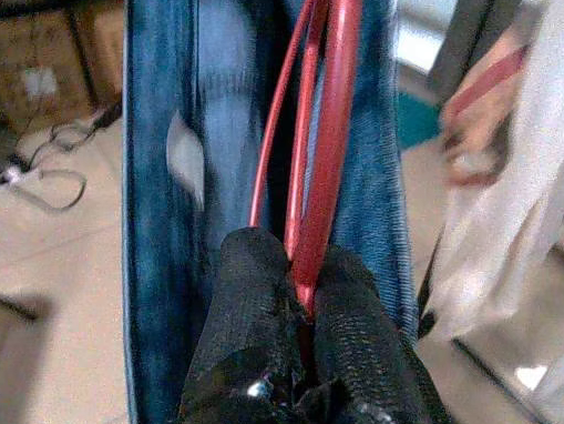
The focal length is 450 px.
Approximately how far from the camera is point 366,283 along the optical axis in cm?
7.7

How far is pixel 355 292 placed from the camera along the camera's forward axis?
7.2 cm

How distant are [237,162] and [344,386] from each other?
0.11 meters

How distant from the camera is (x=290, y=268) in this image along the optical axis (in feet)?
0.26

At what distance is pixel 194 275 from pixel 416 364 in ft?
0.33

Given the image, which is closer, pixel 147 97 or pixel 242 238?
pixel 242 238

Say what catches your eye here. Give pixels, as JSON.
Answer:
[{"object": "glossy red plastic hanger", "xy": [328, 125]}]

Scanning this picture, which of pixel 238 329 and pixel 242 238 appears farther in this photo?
pixel 242 238

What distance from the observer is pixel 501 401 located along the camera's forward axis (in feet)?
2.93

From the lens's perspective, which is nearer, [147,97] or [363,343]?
[363,343]

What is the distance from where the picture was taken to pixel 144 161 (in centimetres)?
15.3

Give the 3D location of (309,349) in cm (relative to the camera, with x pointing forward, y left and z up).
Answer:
(6.8, -0.4, -2.1)

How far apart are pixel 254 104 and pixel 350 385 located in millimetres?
127

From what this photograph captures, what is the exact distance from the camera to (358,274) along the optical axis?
0.08m

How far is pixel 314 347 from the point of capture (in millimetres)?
67

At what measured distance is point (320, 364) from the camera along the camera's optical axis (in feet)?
0.21

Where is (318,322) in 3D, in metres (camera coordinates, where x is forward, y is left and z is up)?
(0.069, -0.006, -0.017)
